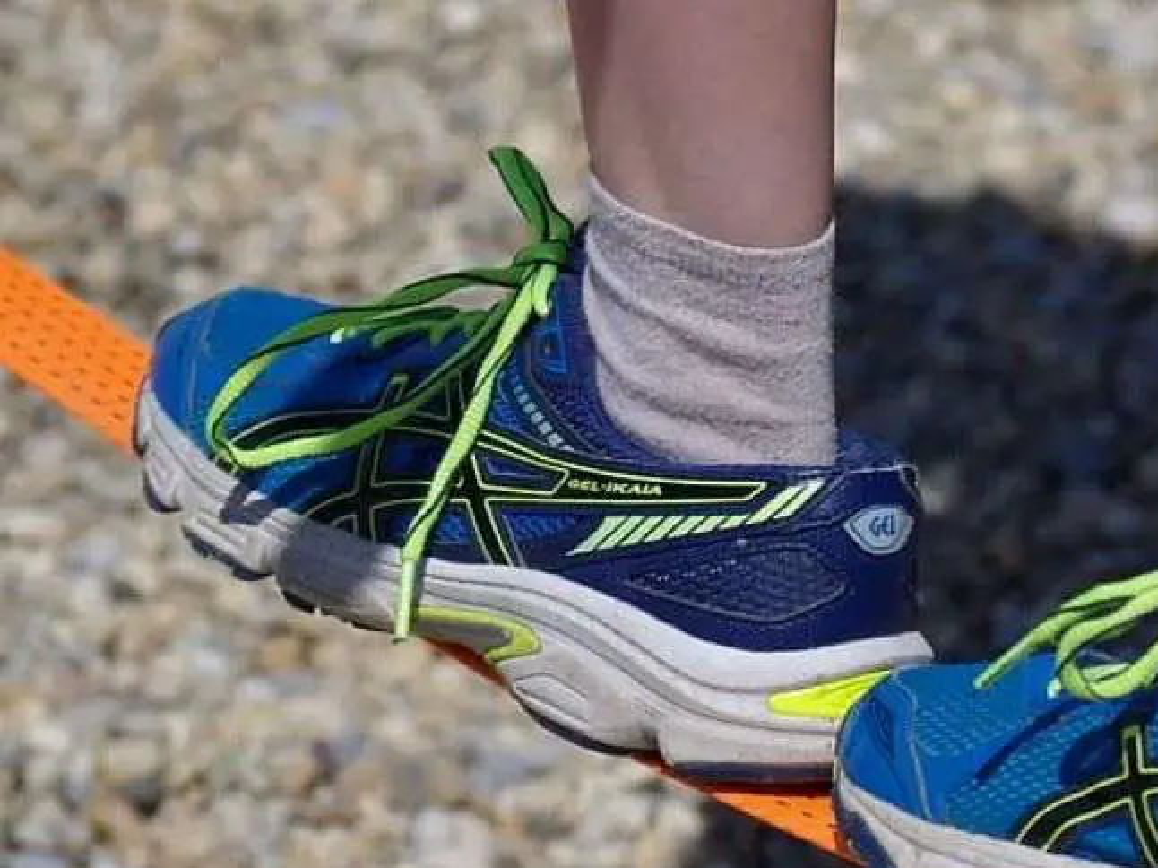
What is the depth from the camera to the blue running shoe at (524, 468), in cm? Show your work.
Opposite edges: (220, 292), (824, 777)
Actual size parallel to the image plane: about 19.8 cm
Size in the image = sqrt((824 - 220)^2 + (777 - 292)^2) = 775 px
Focal length: about 12080 px
Depth = focal length * actual size / size in the image = 12080 * 19.8 / 775 = 308.6 cm
